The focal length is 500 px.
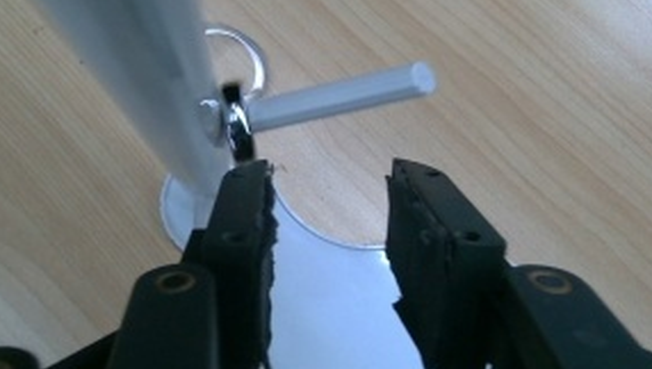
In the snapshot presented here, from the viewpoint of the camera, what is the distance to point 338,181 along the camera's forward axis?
26.6 centimetres

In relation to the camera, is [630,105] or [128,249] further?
[630,105]

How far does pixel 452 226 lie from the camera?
0.079 m

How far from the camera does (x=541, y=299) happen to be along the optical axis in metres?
0.068

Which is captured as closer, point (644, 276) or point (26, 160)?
point (26, 160)

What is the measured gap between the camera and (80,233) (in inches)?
9.64

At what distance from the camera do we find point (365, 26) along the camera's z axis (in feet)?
0.933

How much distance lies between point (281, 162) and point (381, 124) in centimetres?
5.9

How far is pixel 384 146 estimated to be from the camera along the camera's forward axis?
273 mm

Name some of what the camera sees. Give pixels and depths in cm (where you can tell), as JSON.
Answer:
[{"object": "short horizontal peg", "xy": [343, 94], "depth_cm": 10.9}, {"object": "small metal ring", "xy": [235, 71]}]

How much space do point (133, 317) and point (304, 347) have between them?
0.187 meters

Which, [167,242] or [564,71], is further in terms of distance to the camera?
[564,71]

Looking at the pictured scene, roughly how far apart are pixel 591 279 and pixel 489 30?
0.148 metres

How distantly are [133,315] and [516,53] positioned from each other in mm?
282

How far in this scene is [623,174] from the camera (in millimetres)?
285

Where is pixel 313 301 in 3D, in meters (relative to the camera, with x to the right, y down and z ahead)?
(-0.006, 0.057, 0.242)

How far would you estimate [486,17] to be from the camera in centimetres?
29.4

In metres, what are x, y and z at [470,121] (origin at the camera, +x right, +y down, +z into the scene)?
(0.080, -0.035, 0.281)
